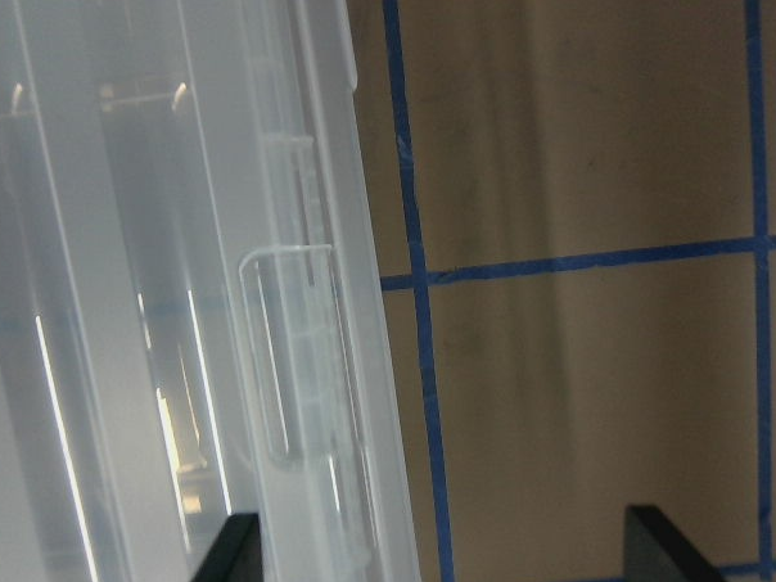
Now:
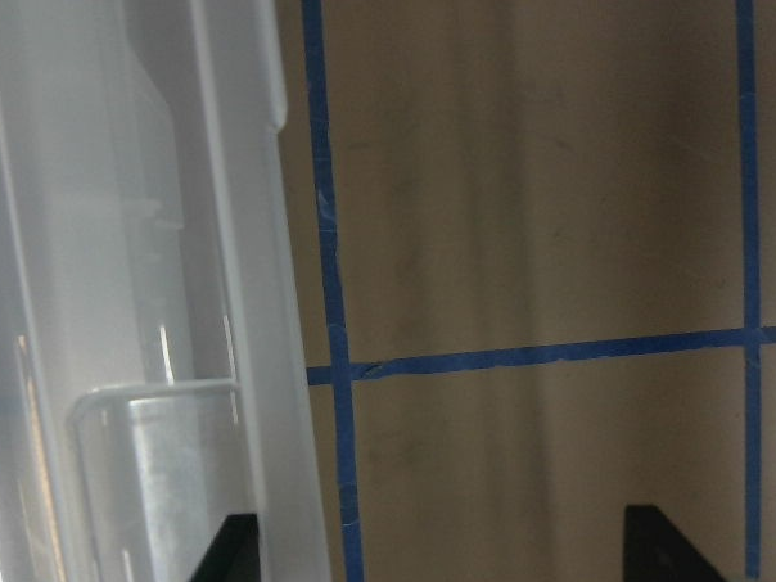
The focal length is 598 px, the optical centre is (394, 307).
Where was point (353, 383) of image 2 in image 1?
[430, 287]
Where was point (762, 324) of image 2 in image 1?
[770, 233]
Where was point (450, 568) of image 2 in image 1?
[508, 434]
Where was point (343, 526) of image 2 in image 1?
[423, 399]
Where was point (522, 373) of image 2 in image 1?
[564, 277]
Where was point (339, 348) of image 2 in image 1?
[417, 260]
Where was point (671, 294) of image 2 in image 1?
[689, 210]
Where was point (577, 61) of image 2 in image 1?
[605, 19]
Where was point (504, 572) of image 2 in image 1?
[552, 438]
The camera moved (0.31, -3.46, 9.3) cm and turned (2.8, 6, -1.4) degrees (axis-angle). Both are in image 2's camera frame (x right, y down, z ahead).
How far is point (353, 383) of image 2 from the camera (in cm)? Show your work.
Same point in image 1: (430, 287)
Lens distortion: small
With the camera's turn undone = (430, 287) rotated by (-2.8, -6, 1.4) degrees = (367, 316)
Disparity in y = 316 - 383 = -67 px
Pixels from centre = 316 - 307 = 9 px
Depth = (focal length · move down - pixels from centre · move ahead) / disparity = (598 · (-3.46) - 9 · 9.3) / (-67) = (-2069.08 - 83.7) / (-67) = -2152.78 / (-67) = 32.1 cm
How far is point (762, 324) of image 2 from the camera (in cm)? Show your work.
Same point in image 1: (770, 233)
Lens distortion: small
With the camera's turn undone = (770, 233) rotated by (-2.8, -6, 1.4) degrees = (688, 274)
Disparity in x = 688 - 762 = -74 px
Pixels from centre = 688 - 394 = 294 px
Depth = (focal length · move right - pixels from centre · move ahead) / disparity = (598 · 0.31 - 294 · 9.3) / (-74) = (185.38 - 2734.2) / (-74) = -2548.82 / (-74) = 34.4 cm
